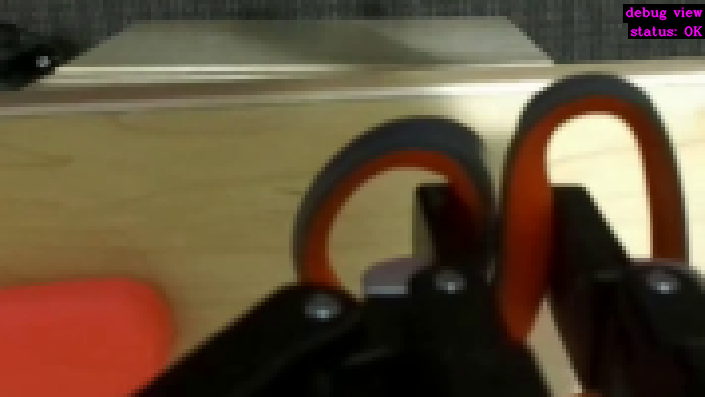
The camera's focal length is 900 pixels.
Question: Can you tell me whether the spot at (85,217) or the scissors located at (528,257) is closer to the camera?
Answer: the scissors located at (528,257)

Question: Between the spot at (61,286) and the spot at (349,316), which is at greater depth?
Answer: the spot at (61,286)

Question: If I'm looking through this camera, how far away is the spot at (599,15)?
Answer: about 1.057 m

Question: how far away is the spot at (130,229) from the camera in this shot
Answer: about 0.265 m

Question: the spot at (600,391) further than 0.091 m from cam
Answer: yes

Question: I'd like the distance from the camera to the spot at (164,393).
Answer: about 0.103 m

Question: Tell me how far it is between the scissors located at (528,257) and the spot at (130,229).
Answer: about 0.142 m

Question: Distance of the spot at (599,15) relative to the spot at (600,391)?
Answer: about 0.981 m

